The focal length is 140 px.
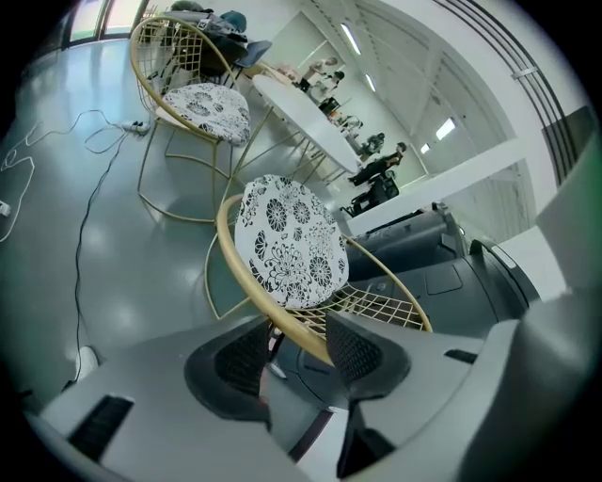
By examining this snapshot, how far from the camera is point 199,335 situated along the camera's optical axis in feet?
0.22

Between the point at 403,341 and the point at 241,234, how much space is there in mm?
317

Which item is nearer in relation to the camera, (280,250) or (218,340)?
(218,340)

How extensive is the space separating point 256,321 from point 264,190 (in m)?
0.37

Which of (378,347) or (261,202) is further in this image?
(261,202)

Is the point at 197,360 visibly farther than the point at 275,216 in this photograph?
No

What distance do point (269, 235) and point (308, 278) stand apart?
0.16 metres

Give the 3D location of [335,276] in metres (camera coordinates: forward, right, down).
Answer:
(0.444, 0.110, 0.108)

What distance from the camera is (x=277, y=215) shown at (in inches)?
16.65

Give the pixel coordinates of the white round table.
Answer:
(302, 113)

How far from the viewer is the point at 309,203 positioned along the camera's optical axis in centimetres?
52.0

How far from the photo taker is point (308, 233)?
0.48 m

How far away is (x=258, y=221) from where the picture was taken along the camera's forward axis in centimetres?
35.0

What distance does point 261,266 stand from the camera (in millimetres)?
319

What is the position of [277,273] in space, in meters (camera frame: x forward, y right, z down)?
(0.343, -0.059, 0.076)

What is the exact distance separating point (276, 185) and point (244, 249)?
0.814 ft

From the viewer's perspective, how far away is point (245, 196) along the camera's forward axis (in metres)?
0.33

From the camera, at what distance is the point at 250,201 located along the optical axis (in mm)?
339
